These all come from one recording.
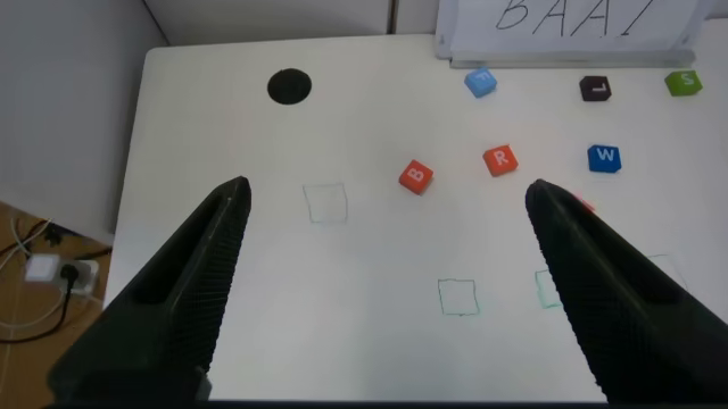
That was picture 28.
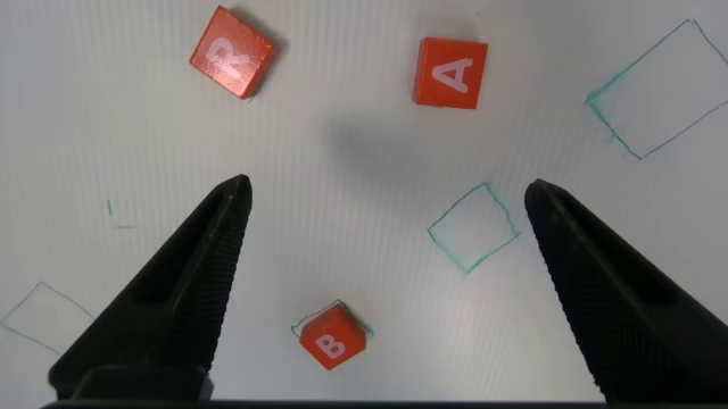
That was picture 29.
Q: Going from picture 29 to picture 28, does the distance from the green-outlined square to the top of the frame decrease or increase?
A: increase
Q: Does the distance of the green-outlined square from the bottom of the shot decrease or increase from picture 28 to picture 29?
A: increase
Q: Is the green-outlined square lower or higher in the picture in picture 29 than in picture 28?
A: higher
